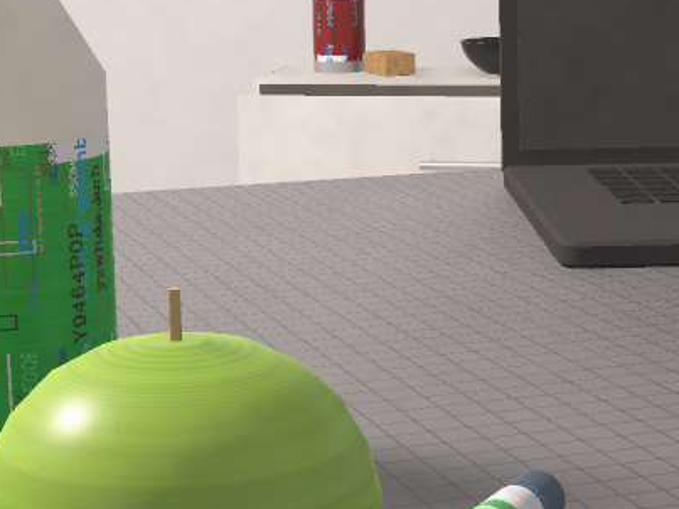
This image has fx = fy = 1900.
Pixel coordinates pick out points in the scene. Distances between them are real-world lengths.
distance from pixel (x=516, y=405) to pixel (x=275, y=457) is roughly 25.7 cm
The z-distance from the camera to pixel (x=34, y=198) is 50.3 cm.
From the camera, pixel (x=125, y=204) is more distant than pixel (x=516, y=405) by 40.2 cm.
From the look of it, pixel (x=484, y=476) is 52.2 cm from the camera.
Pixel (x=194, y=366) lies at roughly 35.6 cm from the camera.
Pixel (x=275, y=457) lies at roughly 34.5 cm from the camera.
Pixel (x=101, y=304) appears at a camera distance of 52.5 cm.
